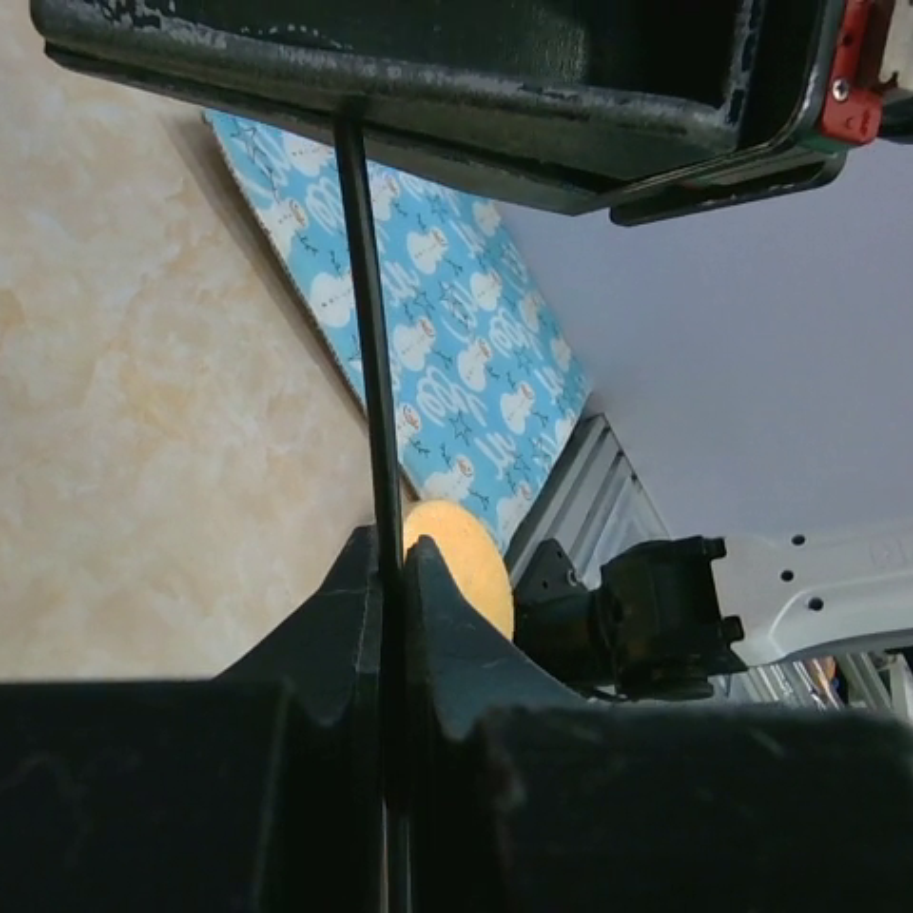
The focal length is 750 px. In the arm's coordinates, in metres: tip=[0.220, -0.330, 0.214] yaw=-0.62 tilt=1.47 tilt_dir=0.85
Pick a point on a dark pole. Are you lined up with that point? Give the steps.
Dark pole: pixel (349, 137)
Where the gripper would land if lowered straight down: (1, 708)
Error right in the image ≈ -0.059 m (measured in the arm's xy plane; from this camera angle, the point appears right of the landing spot)
Error up in the image ≈ 0.026 m
Image right, in the arm's axes = (cos(yaw), sin(yaw)) = (cos(-0.62), sin(-0.62)) = (0.814, -0.581)
Image up, in the arm's axes = (-sin(yaw), cos(yaw)) = (0.581, 0.814)
Move = error right * image right + error up * image up = -0.059 * (0.814, -0.581) + 0.026 * (0.581, 0.814) = (-0.033, 0.055) m
Goal = tip + move = (0.220, -0.330) + (-0.033, 0.055) = (0.187, -0.275) m
Distance to move = sqrt((-0.033)^2 + 0.055^2) = 0.064 m
Lined up (within 0.02 m)? 0.064 >= 0.02, so no
